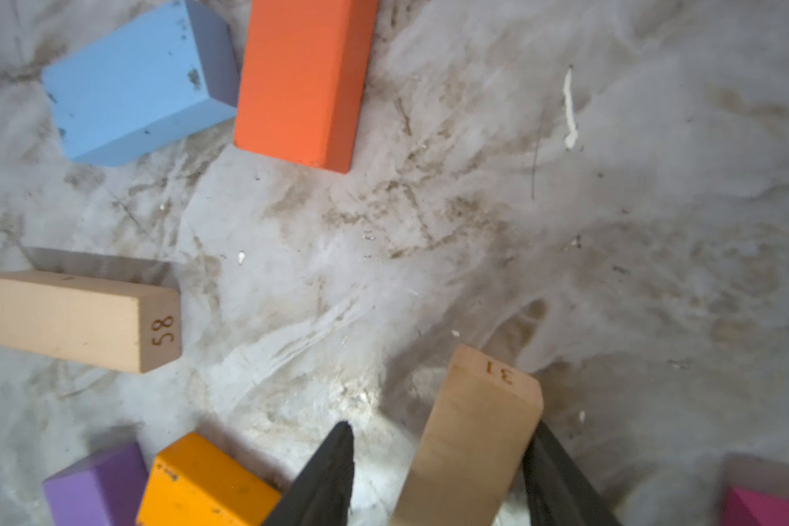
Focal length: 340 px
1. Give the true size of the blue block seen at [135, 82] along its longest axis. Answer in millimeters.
Roughly 64 millimeters
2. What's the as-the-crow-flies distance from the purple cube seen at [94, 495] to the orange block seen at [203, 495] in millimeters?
Roughly 48 millimeters
